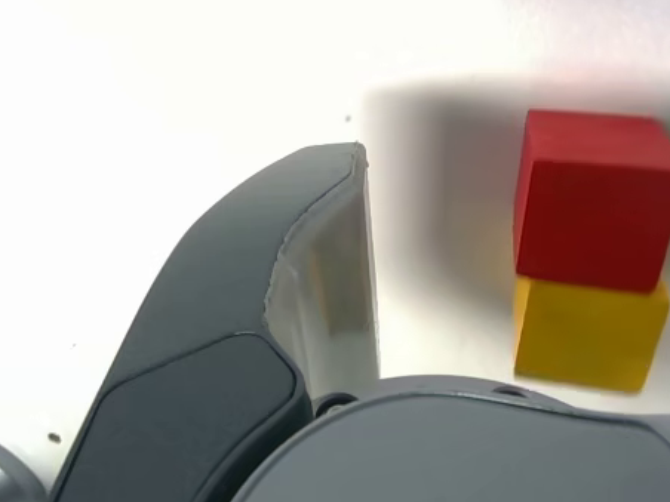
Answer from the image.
Okay, the yellow cube at x=586, y=335 versus the red cube at x=602, y=178: which one's closer to the camera? Answer in a sentence.
Answer:
Of the yellow cube at x=586, y=335 and the red cube at x=602, y=178, the one in front from the camera's view is the red cube.
Edge to edge, how wide is the yellow cube at x=586, y=335? Answer in a sentence.
Answer:
The physical width of the yellow cube at x=586, y=335 comes out to 0.04 m.
Distance between the red cube at x=602, y=178 and the yellow cube at x=586, y=335 please
Answer in a sentence.
Answer:
The straight-line distance between the red cube at x=602, y=178 and the yellow cube at x=586, y=335 is 0.05 m.
